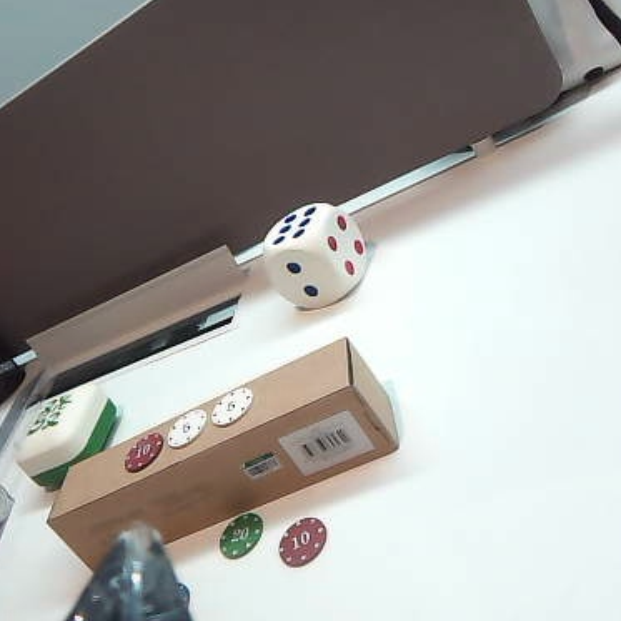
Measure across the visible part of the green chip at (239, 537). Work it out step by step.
Real size ≈ 3.9 cm
Endpoints: (223, 554), (259, 517)
Size in the image = sqrt((259 - 223)^2 + (554 - 517)^2) = 52 px
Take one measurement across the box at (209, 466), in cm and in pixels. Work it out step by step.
Real size ≈ 29.6 cm
Endpoints: (61, 534), (382, 388)
Size in the image = sqrt((382 - 61)^2 + (534 - 388)^2) = 353 px
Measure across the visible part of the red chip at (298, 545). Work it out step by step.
Real size ≈ 3.8 cm
Endpoints: (283, 558), (324, 524)
Size in the image = sqrt((324 - 283)^2 + (558 - 524)^2) = 53 px
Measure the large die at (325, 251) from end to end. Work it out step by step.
Real size ≈ 10.4 cm
Endpoints: (269, 271), (362, 239)
Size in the image = sqrt((362 - 269)^2 + (271 - 239)^2) = 98 px
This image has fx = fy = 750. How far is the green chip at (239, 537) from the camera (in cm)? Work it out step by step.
Distance from the camera = focal length * real size / size in the image = 750 * 3.9 / 52 = 56.2 cm
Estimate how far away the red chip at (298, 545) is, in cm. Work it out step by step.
Distance from the camera = focal length * real size / size in the image = 750 * 3.8 / 53 = 53.8 cm
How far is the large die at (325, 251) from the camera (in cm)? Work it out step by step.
Distance from the camera = focal length * real size / size in the image = 750 * 10.4 / 98 = 79.6 cm
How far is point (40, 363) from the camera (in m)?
1.148
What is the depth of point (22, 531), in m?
0.785
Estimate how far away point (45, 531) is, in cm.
75.8
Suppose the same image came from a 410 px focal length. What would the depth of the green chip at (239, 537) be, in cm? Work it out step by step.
Distance from the camera = focal length * real size / size in the image = 410 * 3.9 / 52 = 30.8 cm
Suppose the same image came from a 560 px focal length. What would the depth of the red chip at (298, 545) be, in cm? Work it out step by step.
Distance from the camera = focal length * real size / size in the image = 560 * 3.8 / 53 = 40.2 cm
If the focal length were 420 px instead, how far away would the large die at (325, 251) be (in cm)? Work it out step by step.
Distance from the camera = focal length * real size / size in the image = 420 * 10.4 / 98 = 44.6 cm
